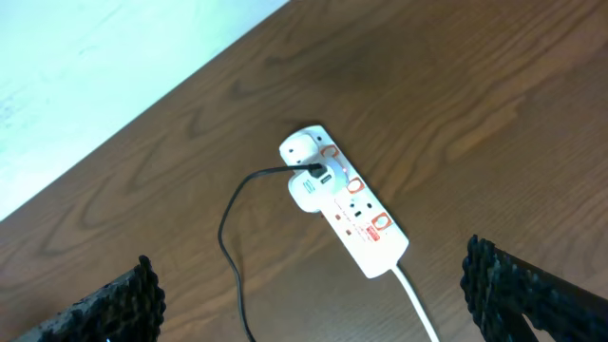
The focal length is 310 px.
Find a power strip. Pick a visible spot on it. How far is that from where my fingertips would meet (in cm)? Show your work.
Where the fingertips would meet: pixel (300, 282), depth ≈ 9.5 cm
Power strip: pixel (330, 190), depth ≈ 36.3 cm
Ahead = object depth - fingertip depth = 36.3 - 9.5 = 26.8 cm
Right of the fingertips ≈ 3.4 cm
Down from the fingertips ≈ -1.0 cm
Straight-line distance = √(ahead² + right² + down²) = √(26.8² + 3.4² + (-1.0)²) = 27.0 cm
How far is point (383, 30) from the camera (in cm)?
45.3
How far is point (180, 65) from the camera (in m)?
0.49
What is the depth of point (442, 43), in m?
0.43
